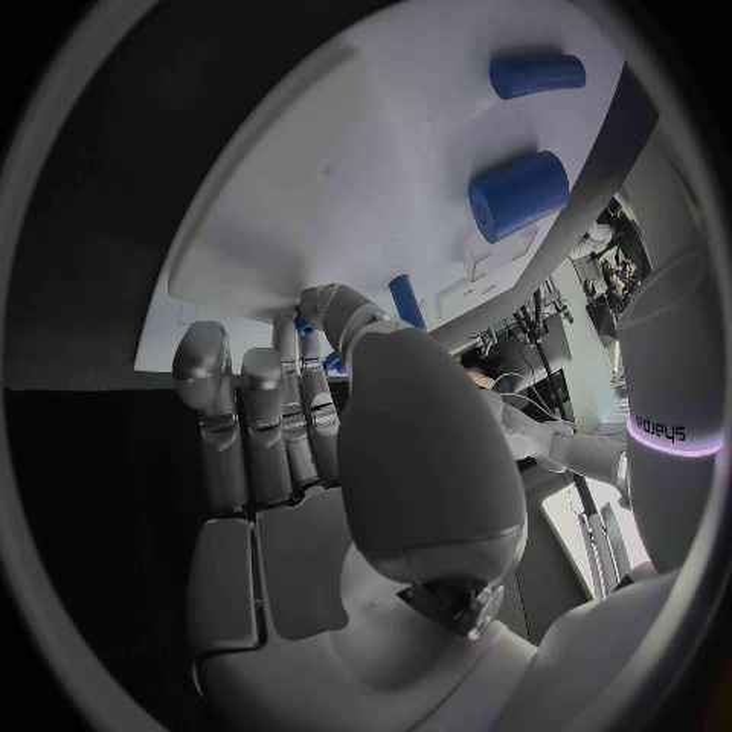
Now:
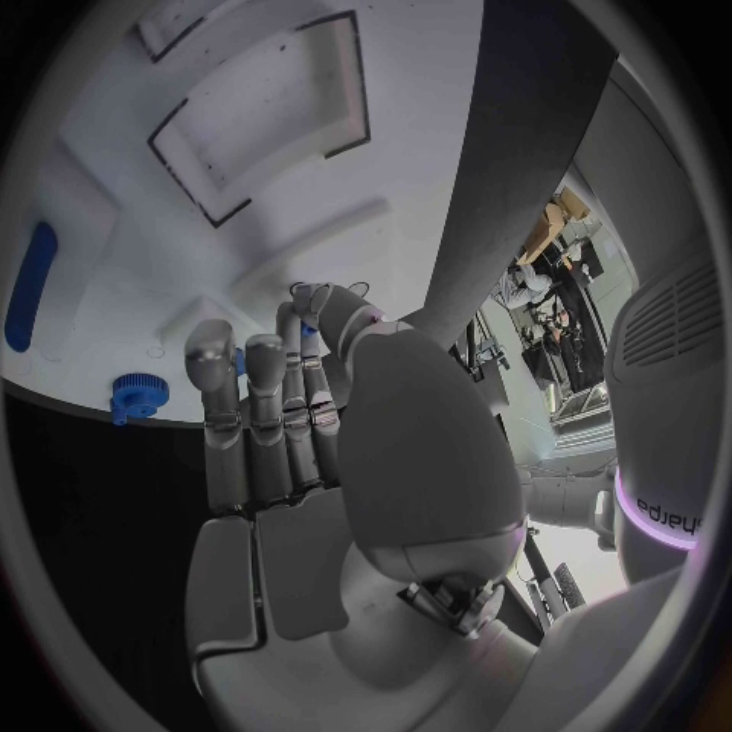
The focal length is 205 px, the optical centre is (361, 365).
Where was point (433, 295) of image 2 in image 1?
[519, 278]
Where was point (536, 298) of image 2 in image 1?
[598, 247]
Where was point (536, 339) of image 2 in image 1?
[597, 294]
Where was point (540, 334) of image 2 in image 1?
[602, 290]
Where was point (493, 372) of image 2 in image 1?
[557, 326]
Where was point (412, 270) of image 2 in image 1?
[514, 272]
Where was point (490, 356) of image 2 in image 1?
[554, 309]
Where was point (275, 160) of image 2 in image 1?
[497, 262]
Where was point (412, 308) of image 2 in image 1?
[506, 288]
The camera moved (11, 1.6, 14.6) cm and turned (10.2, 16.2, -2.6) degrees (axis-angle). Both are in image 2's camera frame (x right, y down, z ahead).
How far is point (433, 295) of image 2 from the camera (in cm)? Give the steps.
Match in image 1: (519, 278)
Lens distortion: too large to triangulate
Estimated depth ≈ 25.4 cm
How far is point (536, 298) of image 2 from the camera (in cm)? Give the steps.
Match in image 1: (598, 247)
Lens distortion: too large to triangulate
Estimated depth ≈ 191.4 cm
